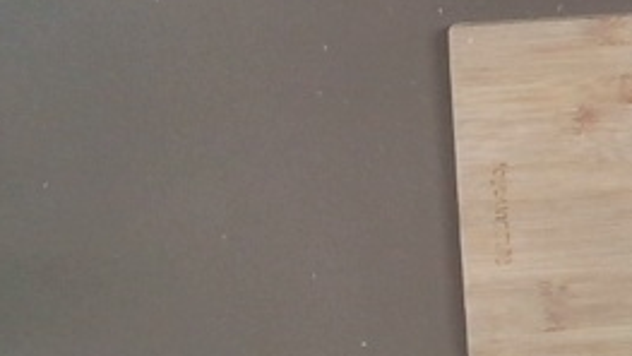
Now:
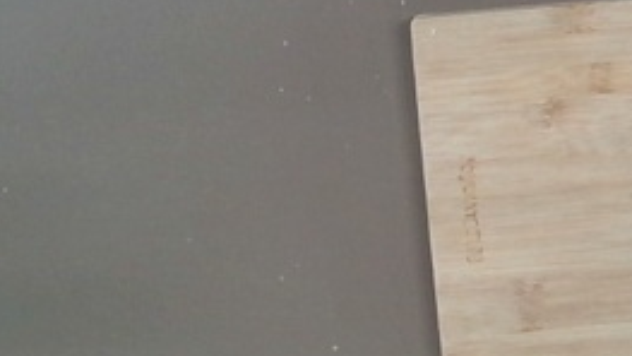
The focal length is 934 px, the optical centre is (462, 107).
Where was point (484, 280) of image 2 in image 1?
[511, 280]
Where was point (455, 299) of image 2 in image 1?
[483, 299]
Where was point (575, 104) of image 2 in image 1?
[605, 113]
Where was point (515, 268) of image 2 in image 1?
[542, 269]
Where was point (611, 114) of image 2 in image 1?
out of view
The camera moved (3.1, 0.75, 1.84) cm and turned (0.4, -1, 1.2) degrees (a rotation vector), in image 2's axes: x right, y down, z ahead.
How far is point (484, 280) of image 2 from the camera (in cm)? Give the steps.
Same point in image 1: (511, 280)
Lens distortion: small
Corrected for the turn = (511, 280) rotated by (-0.4, 1, -1.2) degrees = (531, 286)
Disparity in x = 531 − 484 = 47 px
Pixels from centre = 531 − 462 = 69 px
Depth = (focal length × move right − pixels from centre × move ahead) / disparity = (934 × 3.1 − 69 × 1.84) / 47 = (2895.4 − 126.96) / 47 = 2768.44 / 47 = 58.9 cm
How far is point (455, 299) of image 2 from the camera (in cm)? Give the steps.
Same point in image 1: (483, 299)
Lens distortion: small
Corrected for the turn = (483, 299) rotated by (-0.4, 1, -1.2) degrees = (503, 305)
Disparity in x = 503 − 455 = 48 px
Pixels from centre = 503 − 462 = 41 px
Depth = (focal length × move right − pixels from centre × move ahead) / disparity = (934 × 3.1 − 41 × 1.84) / 48 = (2895.4 − 75.44) / 48 = 2819.96 / 48 = 58.7 cm
